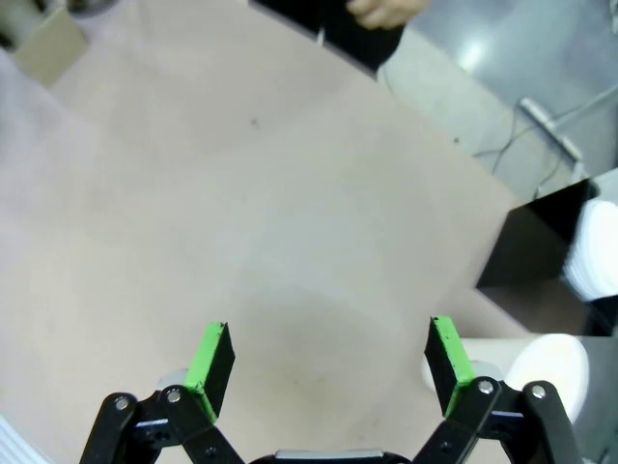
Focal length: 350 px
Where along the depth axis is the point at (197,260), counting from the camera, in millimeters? 333mm
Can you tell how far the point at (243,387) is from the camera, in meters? 0.321m
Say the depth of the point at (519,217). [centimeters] 35.4cm
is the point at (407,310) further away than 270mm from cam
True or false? true
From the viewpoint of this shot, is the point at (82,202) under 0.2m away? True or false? false
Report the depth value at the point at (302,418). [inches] 12.7in
